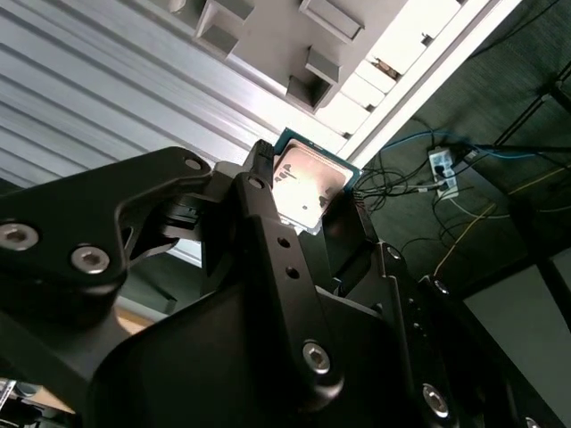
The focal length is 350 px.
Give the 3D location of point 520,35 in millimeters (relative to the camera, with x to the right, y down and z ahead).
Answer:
(701, -525, 1037)

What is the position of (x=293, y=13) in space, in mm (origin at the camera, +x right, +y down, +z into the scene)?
(8, -175, 310)

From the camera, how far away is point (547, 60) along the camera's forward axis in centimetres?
107.2

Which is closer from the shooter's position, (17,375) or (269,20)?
(17,375)

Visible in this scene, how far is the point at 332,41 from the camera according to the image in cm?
32.1

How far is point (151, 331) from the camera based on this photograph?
6.2cm

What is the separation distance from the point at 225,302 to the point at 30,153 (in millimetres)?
527

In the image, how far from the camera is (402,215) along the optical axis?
5.112 ft

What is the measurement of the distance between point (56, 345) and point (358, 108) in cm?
35.8

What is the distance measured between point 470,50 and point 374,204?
4.086 feet

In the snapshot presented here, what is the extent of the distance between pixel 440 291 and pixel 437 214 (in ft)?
5.039

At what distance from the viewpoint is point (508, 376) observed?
0.089 m

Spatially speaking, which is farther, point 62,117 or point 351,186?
point 62,117

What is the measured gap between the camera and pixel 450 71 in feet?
1.090

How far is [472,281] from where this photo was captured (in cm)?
176.5

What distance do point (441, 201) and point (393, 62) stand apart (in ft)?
4.171

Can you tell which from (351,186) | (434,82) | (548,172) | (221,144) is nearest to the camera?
(351,186)

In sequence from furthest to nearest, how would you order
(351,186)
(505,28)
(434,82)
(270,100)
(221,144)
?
(505,28) → (221,144) → (270,100) → (434,82) → (351,186)

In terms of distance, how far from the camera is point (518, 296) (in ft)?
5.143

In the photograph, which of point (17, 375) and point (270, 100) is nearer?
point (17, 375)

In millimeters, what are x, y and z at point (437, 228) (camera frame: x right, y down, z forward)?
(687, 75, 1580)

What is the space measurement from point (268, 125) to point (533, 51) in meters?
1.090

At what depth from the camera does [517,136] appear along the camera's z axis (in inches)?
47.95
